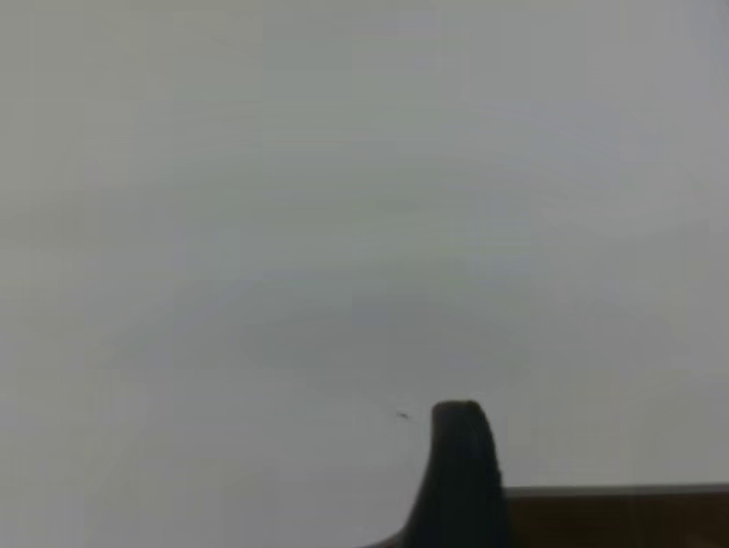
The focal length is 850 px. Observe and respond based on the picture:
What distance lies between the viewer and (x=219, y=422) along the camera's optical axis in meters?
0.393

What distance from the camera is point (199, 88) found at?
48.9 cm

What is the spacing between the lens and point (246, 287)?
0.430 metres

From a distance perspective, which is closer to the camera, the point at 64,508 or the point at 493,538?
the point at 493,538

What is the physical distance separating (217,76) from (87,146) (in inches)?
3.26

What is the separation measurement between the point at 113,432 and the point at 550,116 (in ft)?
0.897

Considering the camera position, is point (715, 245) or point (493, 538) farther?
point (715, 245)

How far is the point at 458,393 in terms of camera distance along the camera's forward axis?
1.294 ft

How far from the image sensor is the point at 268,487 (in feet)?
1.232

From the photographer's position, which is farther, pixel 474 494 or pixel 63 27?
pixel 63 27

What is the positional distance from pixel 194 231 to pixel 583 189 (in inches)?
7.95

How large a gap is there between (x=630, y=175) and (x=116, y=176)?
0.890ft

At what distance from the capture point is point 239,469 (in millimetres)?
380

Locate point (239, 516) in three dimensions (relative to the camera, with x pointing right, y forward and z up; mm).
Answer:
(-54, 369, -104)

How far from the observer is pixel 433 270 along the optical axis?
1.411 feet

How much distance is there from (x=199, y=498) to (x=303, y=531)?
1.91 inches

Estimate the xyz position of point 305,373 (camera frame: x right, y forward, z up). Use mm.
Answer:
(-28, 404, -47)

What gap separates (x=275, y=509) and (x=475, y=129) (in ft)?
0.737

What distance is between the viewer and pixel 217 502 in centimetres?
37.3

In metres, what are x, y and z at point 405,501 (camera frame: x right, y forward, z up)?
(0.018, 0.369, -0.098)

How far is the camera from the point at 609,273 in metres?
0.420
